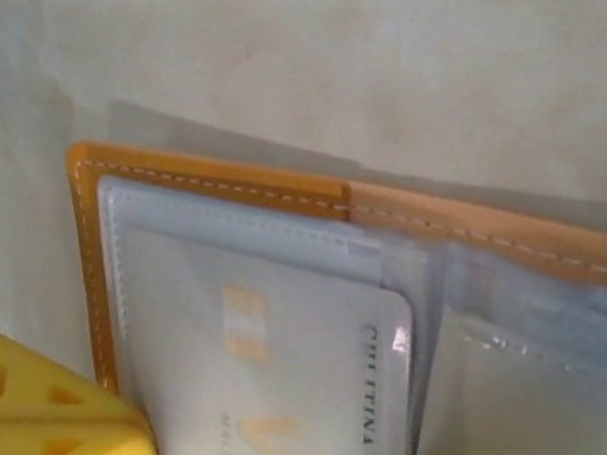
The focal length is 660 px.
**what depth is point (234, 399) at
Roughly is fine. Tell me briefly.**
Looks like 11 cm.

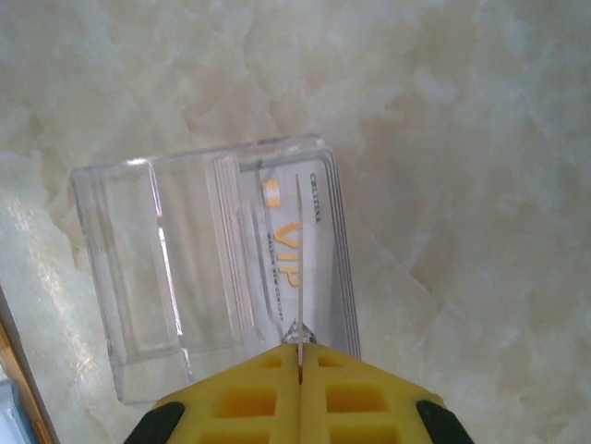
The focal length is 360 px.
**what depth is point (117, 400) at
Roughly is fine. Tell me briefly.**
Looks like 20 cm.

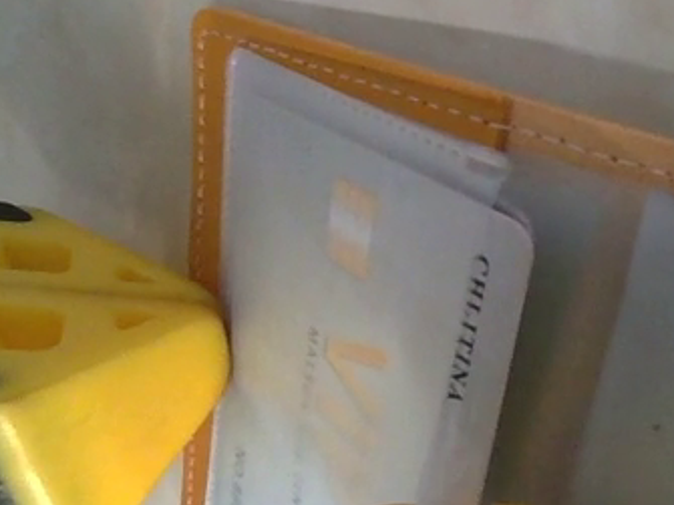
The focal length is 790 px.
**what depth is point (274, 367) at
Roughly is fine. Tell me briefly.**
Looks like 12 cm.

